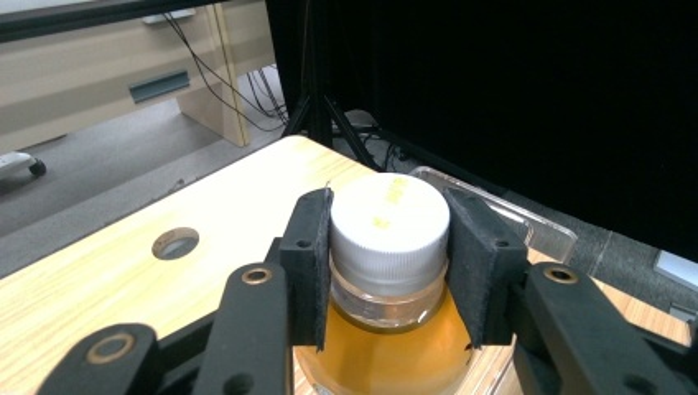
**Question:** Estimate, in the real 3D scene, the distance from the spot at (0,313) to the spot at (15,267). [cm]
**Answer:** 112.1 cm

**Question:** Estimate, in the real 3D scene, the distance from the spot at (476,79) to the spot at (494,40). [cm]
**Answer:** 13.7 cm

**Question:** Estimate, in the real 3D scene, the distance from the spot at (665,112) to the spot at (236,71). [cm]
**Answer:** 146.9 cm

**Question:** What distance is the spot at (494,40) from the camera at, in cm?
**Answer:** 109.5 cm

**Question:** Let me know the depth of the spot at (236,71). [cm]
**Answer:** 151.8 cm

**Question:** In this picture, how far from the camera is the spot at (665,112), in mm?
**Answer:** 917 mm

